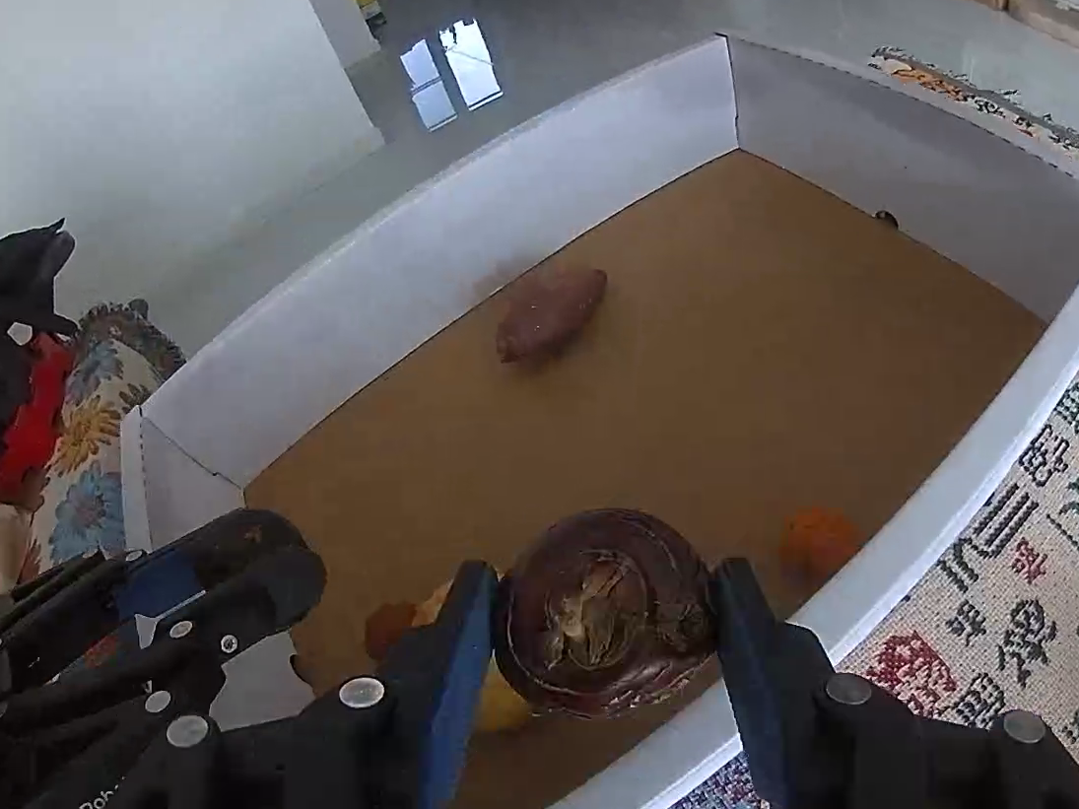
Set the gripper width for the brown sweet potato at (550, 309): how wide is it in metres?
0.052 metres

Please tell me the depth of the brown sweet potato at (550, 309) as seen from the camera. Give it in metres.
0.331 metres

